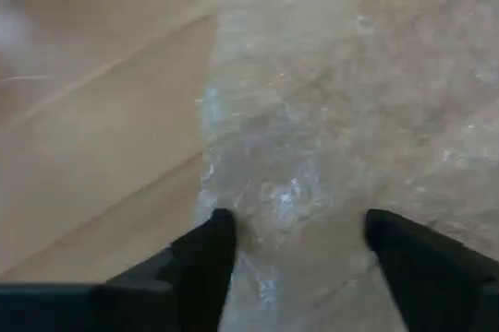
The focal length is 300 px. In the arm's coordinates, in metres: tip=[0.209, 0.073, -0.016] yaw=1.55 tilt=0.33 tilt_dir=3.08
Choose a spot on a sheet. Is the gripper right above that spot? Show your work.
Sheet: pixel (295, 166)
Going straight down, the gripper lands at: (306, 221)
Error right in the image ≈ -0.004 m
Error up in the image ≈ 0.020 m
Image right, in the arm's axes = (cos(yaw), sin(yaw)) = (cos(1.55), sin(1.55)) = (0.021, 1.000)
Image up, in the arm's axes = (-sin(yaw), cos(yaw)) = (-1.000, 0.021)
Move = error right × image right + error up × image up = -0.004 × (0.021, 1.000) + 0.020 × (-1.000, 0.021) = (-0.020, -0.004) m
Goal = tip + move = (0.209, 0.073) + (-0.020, -0.004) = (0.189, 0.069) m
Distance to move = √((-0.020)² + (-0.004)²) = 0.02040 m
Lined up (within 0.02 m)? 0.02040 ≥ 0.02, so no
